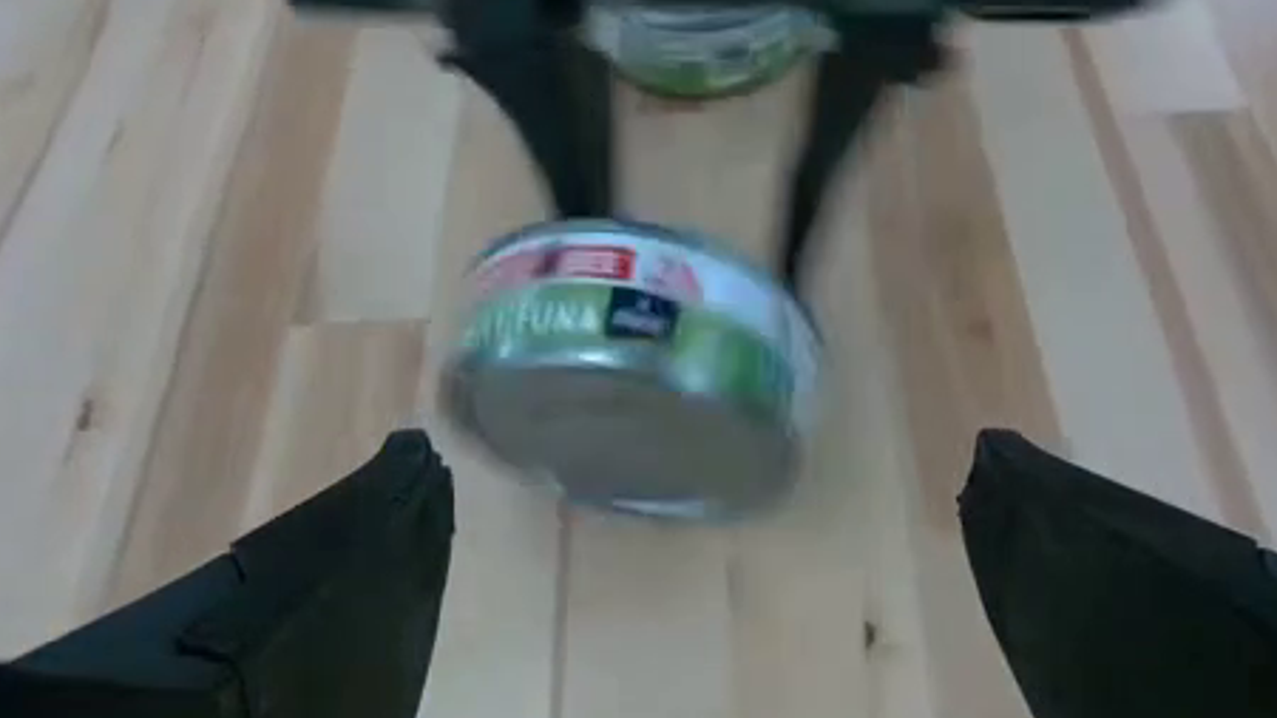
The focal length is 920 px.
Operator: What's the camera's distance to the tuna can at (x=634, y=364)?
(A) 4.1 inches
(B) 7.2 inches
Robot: B
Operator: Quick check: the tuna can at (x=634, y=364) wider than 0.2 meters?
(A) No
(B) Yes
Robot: A
